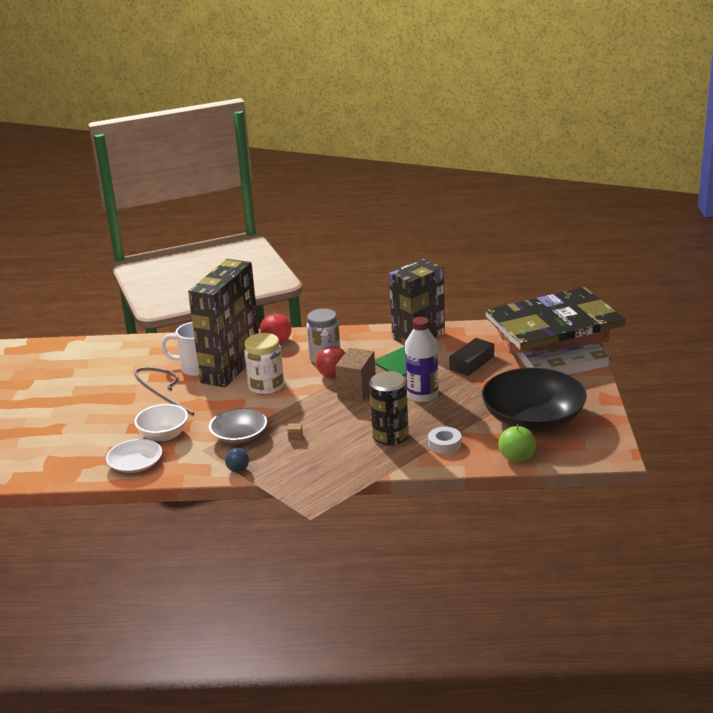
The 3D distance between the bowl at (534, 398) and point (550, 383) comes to 0.04 m.
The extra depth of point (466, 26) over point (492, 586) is 2.02 m.
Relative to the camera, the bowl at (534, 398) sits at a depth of 2.23 m.
